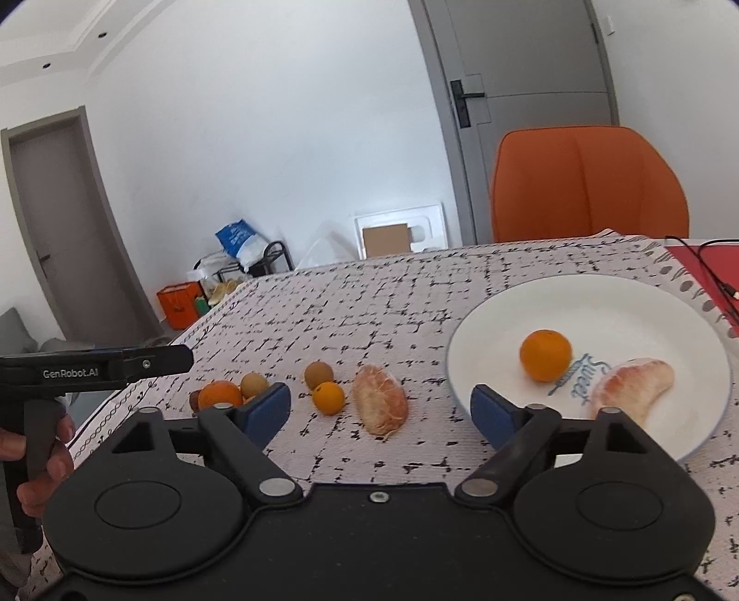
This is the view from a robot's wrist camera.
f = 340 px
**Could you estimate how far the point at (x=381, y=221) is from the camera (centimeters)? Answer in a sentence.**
It's roughly 175 cm from the lens.

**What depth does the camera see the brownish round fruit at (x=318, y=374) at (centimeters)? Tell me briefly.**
Around 28 cm.

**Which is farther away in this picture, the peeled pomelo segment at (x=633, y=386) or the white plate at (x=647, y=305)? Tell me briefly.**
the white plate

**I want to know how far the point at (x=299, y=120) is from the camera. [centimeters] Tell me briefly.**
159 cm, roughly.

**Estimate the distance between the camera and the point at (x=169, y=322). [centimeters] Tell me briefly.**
Roughly 240 cm.

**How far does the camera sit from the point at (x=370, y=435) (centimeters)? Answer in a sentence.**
Its depth is about 23 cm.

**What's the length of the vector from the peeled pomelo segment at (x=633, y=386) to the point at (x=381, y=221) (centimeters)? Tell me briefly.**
166 cm or so.

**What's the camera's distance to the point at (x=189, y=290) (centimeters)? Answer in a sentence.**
It's 215 cm away.

